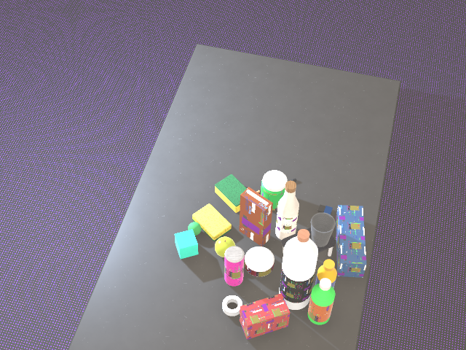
Is the separation between the block at (186, 243) and the camera under 5 metres?

yes

The can at (259, 261) — depth, in metres? No need to be exact. Reply in plain English.

That's 2.1 metres.

Would the point at (310, 268) be farther from the viewpoint than the point at (107, 222)?

no

What distance separates the bottle at (298, 270) from the camera, in metres? No need to be exact. Reply in plain English.

Close to 1.9 metres.

What's the z-distance of the point at (328, 172) from the camera, in metres? No need to be exact. Reply in plain English.

I'd say 2.4 metres.

What distance separates the point at (92, 56) from the camera, in metres? No need to be exact. Reply in plain English.

The point at (92, 56) sits about 3.6 metres away.

Which of the point at (271, 306) and the point at (372, 271) is at the front, depth-wise? Reply in plain English.

The point at (271, 306).

What's the z-distance of the point at (298, 298) from the camera, in metres? No need to be exact. Reply in plain English.

Roughly 2.0 metres.

